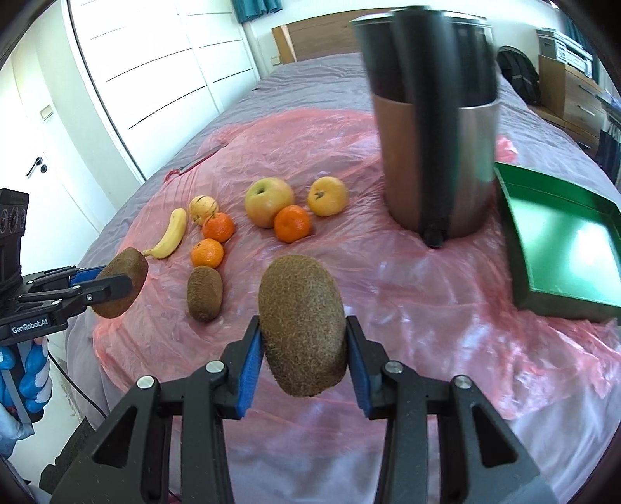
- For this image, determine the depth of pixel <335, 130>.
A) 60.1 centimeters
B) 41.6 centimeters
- B
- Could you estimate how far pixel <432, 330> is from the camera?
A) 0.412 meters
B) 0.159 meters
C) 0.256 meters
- B
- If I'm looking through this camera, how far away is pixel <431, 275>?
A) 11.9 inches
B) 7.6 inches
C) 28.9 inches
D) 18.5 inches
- B
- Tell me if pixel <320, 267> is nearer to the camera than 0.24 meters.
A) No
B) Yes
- B
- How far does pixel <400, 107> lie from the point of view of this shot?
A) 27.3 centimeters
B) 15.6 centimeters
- B
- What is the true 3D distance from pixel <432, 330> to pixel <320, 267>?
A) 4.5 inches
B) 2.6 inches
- A
